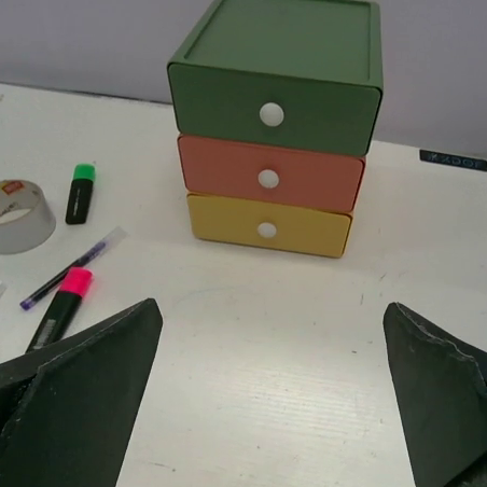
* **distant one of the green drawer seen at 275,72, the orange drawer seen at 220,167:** orange drawer
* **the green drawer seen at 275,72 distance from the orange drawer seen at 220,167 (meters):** 0.12
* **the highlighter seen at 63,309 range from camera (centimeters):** 43
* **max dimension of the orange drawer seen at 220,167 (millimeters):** 185
